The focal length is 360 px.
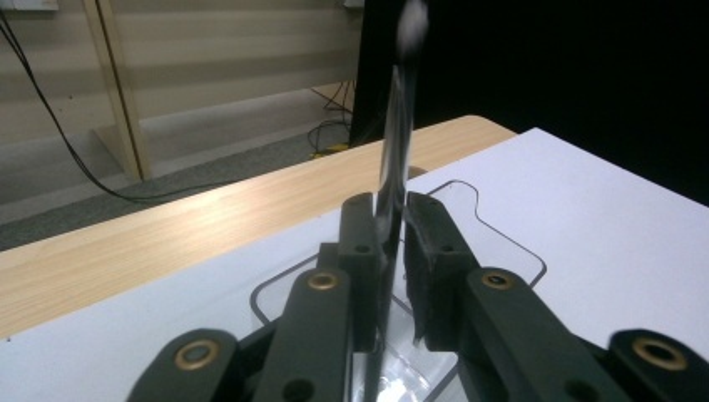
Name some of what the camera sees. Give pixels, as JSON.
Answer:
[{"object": "upright brush", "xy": [397, 159]}]

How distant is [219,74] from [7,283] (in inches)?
48.21

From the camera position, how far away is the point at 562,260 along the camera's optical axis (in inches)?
12.06

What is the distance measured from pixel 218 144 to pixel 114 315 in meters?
1.473

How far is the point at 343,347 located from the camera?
56 mm

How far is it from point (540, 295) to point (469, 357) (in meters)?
0.232

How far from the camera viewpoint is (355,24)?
5.284ft

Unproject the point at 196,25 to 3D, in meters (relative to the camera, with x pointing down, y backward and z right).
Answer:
(-0.567, -1.170, -0.516)

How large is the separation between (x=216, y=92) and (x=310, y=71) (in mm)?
433

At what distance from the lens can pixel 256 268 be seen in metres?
0.250

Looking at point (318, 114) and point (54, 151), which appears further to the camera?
point (318, 114)

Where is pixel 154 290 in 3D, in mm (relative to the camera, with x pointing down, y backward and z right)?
(56, -224, -125)

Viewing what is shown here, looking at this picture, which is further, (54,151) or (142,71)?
(54,151)

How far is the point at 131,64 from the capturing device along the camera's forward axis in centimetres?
110.4

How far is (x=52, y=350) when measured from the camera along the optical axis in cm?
18.7

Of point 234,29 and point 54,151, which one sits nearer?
point 234,29

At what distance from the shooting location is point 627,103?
832 millimetres

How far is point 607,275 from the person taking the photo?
30.0 centimetres
